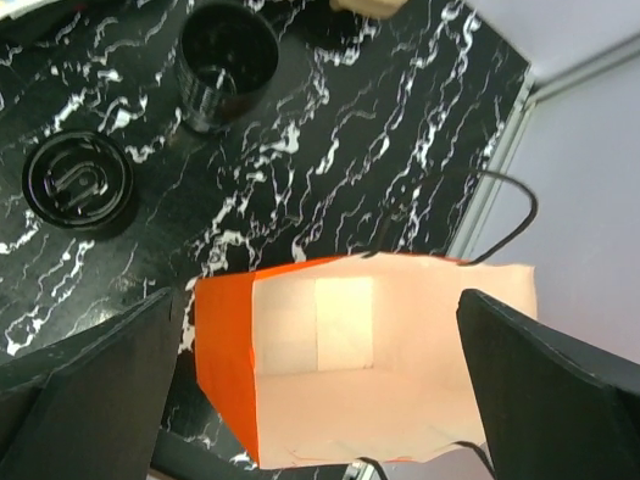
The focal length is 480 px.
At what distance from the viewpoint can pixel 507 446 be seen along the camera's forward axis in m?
0.11

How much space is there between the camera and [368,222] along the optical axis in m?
0.61

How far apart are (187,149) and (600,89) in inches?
21.81

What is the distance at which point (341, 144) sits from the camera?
60.6 centimetres

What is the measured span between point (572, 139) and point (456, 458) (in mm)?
436

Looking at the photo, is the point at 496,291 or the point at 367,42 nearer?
the point at 496,291

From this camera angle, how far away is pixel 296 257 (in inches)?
22.33

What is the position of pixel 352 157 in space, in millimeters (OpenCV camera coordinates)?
(42, -105, 609)

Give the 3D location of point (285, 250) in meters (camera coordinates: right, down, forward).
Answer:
(-0.040, 0.012, 0.563)

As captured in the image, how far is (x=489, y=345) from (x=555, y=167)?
0.59 metres

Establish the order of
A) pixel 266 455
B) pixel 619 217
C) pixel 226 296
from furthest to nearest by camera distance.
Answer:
1. pixel 619 217
2. pixel 226 296
3. pixel 266 455

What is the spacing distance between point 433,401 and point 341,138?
0.34 m

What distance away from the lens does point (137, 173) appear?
51.2 cm

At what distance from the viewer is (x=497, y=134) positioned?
704mm

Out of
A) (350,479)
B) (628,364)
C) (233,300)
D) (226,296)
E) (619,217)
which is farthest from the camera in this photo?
(350,479)

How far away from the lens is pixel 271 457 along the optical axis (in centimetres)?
26.5

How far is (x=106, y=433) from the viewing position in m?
0.10

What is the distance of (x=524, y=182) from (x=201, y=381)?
0.50m

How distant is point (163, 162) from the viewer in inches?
20.60

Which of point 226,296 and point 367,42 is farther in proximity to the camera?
point 367,42

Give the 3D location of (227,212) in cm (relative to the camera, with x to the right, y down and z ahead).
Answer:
(-10.5, -3.1, 54.3)

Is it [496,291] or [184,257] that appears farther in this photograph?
[184,257]

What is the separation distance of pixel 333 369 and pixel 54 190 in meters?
0.35
